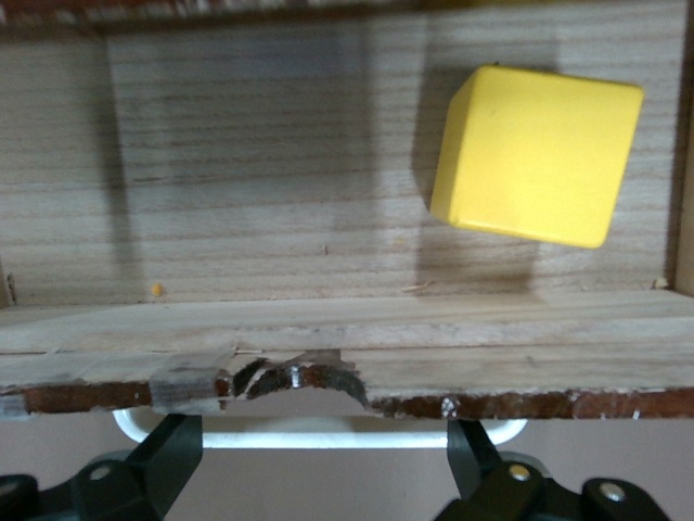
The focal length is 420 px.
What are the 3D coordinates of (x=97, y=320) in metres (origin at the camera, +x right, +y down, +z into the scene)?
(-0.103, 0.023, 0.170)

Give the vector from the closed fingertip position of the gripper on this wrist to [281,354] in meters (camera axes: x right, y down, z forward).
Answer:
(-0.011, -0.035, -0.035)

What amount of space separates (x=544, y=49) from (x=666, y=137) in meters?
0.063

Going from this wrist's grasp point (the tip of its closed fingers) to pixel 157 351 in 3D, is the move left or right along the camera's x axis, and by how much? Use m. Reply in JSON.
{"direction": "left", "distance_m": 0.052}

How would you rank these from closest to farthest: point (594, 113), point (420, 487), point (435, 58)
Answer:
point (594, 113) → point (435, 58) → point (420, 487)

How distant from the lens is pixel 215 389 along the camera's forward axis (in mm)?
112

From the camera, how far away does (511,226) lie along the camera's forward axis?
0.147 metres

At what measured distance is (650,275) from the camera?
182 millimetres

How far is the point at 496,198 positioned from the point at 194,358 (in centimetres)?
11.3

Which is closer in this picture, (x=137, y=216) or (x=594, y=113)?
(x=594, y=113)

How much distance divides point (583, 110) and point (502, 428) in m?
0.171

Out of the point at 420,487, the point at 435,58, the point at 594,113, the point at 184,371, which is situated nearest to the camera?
the point at 184,371

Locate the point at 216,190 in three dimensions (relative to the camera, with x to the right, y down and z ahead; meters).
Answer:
(-0.060, -0.033, 0.187)

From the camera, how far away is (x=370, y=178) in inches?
7.19

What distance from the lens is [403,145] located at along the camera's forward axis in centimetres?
18.0

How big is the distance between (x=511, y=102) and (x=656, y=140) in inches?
3.16

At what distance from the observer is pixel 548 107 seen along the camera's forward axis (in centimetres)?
14.2

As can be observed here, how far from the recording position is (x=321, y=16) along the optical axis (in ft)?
0.567

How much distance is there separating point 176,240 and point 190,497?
25.6 cm

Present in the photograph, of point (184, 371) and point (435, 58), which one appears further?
point (435, 58)

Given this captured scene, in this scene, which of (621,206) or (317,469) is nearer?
(621,206)

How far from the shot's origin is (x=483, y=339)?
142 mm

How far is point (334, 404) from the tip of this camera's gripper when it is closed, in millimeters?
132

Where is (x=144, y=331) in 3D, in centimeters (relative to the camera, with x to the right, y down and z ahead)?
(-7.6, 2.5, 15.5)

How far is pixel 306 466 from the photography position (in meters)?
0.330

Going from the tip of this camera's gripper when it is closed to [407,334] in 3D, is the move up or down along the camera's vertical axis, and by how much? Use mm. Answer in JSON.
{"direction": "up", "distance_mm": 38}
